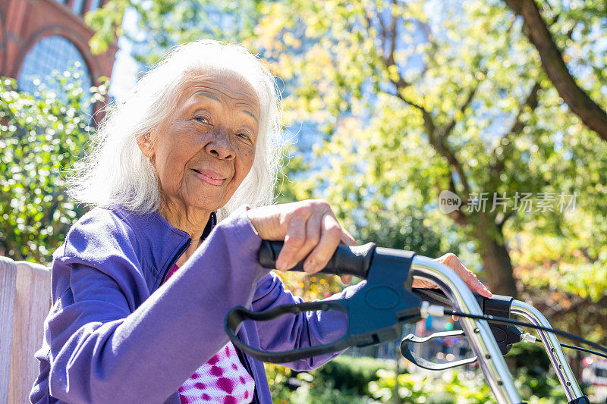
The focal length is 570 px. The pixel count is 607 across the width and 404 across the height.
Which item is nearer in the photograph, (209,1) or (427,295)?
(427,295)

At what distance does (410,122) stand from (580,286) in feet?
11.9

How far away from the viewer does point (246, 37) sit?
34.7 ft

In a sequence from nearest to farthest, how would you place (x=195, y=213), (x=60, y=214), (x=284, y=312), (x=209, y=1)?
(x=284, y=312), (x=195, y=213), (x=60, y=214), (x=209, y=1)

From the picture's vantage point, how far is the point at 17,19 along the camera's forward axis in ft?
56.0

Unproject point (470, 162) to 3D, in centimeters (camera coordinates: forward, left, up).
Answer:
(887, -261, 62)

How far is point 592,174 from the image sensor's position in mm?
8477

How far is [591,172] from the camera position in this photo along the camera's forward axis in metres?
8.41

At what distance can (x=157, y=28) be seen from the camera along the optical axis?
11680 mm

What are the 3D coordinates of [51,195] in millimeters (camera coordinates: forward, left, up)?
(3740, 1668, 45)

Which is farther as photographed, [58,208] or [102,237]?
[58,208]

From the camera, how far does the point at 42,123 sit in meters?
3.84

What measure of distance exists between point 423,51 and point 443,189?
2909mm

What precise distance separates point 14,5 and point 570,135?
1602 cm

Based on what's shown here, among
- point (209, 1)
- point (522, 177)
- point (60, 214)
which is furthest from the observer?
point (209, 1)

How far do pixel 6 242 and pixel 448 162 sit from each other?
21.7 ft

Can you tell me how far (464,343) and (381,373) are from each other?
44.1 ft

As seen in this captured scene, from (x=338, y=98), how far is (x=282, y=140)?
7414mm

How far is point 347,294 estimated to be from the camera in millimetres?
1465

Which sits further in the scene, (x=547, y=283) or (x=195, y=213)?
(x=547, y=283)

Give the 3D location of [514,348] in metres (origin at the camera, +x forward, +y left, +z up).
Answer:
(13.73, -5.13, -3.56)

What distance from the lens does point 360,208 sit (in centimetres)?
960

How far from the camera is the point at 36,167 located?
3.66 meters
